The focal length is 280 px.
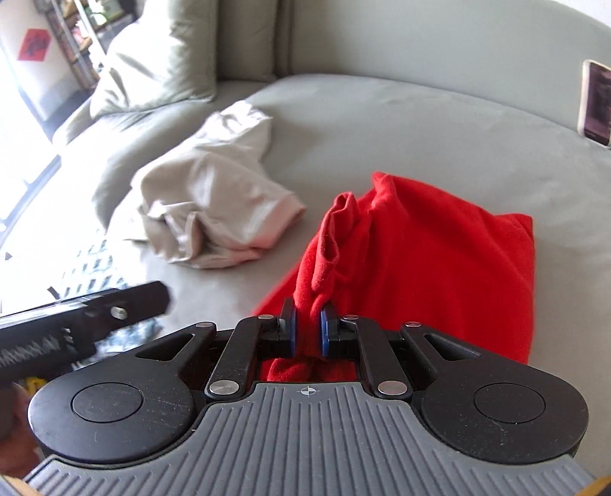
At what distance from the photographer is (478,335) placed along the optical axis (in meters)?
0.16

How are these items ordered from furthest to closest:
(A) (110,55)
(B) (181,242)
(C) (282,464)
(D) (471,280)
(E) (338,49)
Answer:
(A) (110,55)
(E) (338,49)
(B) (181,242)
(D) (471,280)
(C) (282,464)

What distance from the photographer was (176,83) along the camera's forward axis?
0.62m

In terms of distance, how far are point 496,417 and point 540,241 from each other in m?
0.28

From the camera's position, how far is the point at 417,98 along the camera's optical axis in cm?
44.1

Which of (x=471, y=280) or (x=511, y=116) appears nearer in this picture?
(x=471, y=280)

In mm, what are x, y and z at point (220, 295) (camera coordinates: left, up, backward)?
(88, -50, -256)

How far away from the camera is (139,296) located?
0.18 meters

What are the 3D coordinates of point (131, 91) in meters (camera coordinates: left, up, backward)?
(0.637, 0.531, -0.745)

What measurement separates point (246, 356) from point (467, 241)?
207mm

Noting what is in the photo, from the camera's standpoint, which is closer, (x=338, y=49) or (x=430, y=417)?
(x=430, y=417)

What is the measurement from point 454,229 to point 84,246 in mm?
1416

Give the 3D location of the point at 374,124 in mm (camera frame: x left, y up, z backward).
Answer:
(-96, 184, -412)

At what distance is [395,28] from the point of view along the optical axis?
0.47 meters

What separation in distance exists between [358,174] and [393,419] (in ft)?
1.07

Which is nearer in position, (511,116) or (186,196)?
(186,196)

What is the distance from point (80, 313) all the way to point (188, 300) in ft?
0.42

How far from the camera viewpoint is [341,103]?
0.47m

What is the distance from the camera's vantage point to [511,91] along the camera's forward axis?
0.39m

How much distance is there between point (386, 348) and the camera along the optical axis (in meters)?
0.08

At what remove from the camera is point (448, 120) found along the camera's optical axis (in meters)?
0.39

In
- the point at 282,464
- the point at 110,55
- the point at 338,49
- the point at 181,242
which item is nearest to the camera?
the point at 282,464

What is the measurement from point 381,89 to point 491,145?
25.2cm
